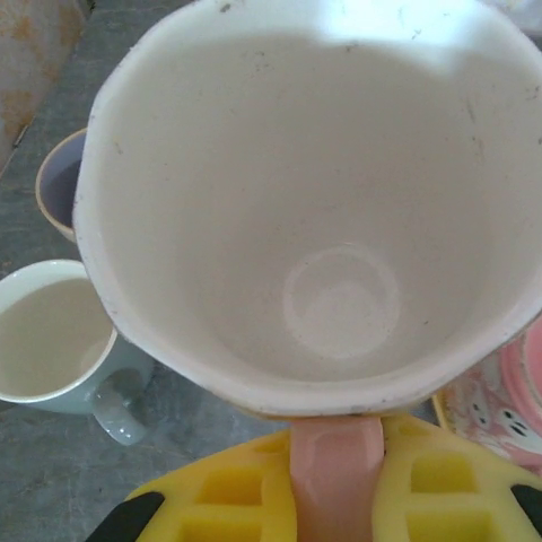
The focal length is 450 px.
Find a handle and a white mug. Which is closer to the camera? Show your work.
Handle: pixel (119, 411), depth ≈ 23.6 cm
White mug: pixel (53, 355), depth ≈ 26.0 cm
Compare the depths: 23.6 < 26.0
Closer: handle
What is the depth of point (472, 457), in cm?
7.1
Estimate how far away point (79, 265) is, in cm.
25.4
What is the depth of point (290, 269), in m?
0.138
